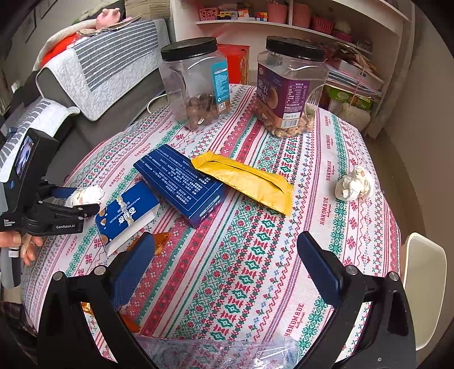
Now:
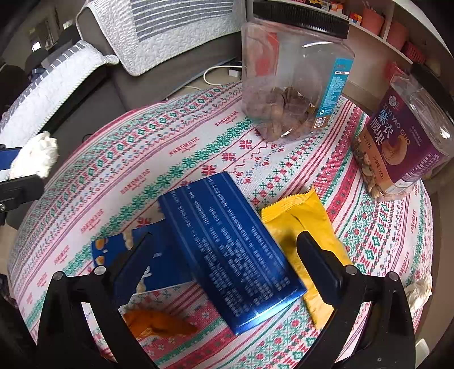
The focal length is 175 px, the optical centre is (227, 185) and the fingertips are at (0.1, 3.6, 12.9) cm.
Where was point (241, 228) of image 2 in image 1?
[177, 162]
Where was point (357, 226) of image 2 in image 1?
[266, 155]
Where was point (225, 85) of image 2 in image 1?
[161, 107]
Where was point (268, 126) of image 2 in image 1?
[189, 121]
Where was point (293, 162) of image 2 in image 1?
[209, 135]
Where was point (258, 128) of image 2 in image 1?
[186, 125]
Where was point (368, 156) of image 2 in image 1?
[264, 113]
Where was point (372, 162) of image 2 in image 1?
[267, 115]
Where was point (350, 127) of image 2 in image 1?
[253, 103]
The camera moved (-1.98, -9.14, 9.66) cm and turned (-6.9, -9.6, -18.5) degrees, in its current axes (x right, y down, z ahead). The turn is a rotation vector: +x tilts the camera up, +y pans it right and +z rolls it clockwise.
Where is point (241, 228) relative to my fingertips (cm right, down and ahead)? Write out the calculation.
Match in image 1: (177, 162)
Lens distortion: small
Corrected for the turn = (177, 162) rotated by (6.9, 9.6, 18.5) degrees = (219, 131)
Shift in y = 131 - 228 = -97 px
Pixels from centre = 131 - 185 = -54 px
Depth = (focal length * move down - pixels from centre * move ahead) / shift = (175 * (-9.14) - (-54) * 9.66) / (-97) = (-1599.5 - (-521.64)) / (-97) = -1077.86 / (-97) = 11.1 cm
Right of the camera = (x - centre x) * depth / focal length = (241 - 227) * 11.1 / 175 = 0.9 cm
Down from the camera = (y - centre y) * depth / focal length = (228 - 185) * 11.1 / 175 = 2.7 cm
Offset = (right, down, depth) - fingertips = (0.9, 2.7, 11.1) - (0.1, 3.6, 12.9) = (0.8, -0.9, -1.8) cm
If I closed now, would that point be between the fingertips? maybe
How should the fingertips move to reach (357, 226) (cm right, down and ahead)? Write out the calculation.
Match in image 1: (266, 155)
Lens distortion: too large to triangulate
Estimated depth ≈ 14.5 cm
Right of the camera ≈ 13.9 cm
Down from the camera ≈ 4.4 cm
Offset = (right, down, depth) - fingertips = (13.9, 4.4, 14.5) - (0.1, 3.6, 12.9) = (13.8, 0.8, 1.6) cm
If I closed now, would that point be between the fingertips? no
